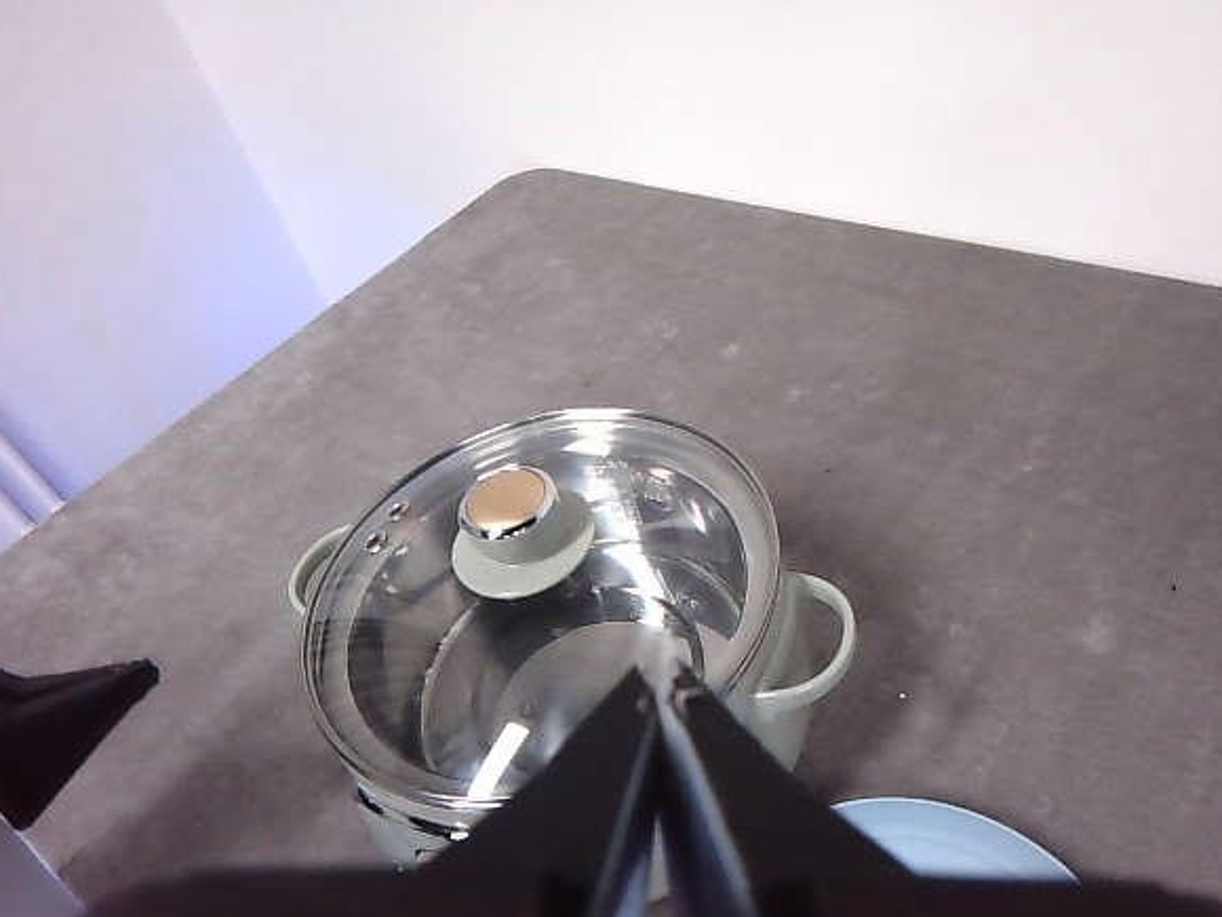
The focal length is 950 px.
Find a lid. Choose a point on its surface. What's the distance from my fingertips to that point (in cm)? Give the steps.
Where the fingertips would meet: at (660, 686), depth ≈ 13.4 cm
Lid: at (567, 549), depth ≈ 42.8 cm
Forward = object depth - fingertip depth = 42.8 - 13.4 = 29.4 cm
Right of the fingertips ≈ -4.2 cm
Down from the fingertips ≈ -0.5 cm
Straight-line distance = √(forward² + right² + down²) = √(29.4² + (-4.2)² + (-0.5)²) = 29.7 cm
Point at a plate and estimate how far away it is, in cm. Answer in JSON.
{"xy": [942, 842], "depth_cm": 45.8}
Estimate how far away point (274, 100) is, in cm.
138.4
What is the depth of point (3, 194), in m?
1.28
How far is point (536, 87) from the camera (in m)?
1.03
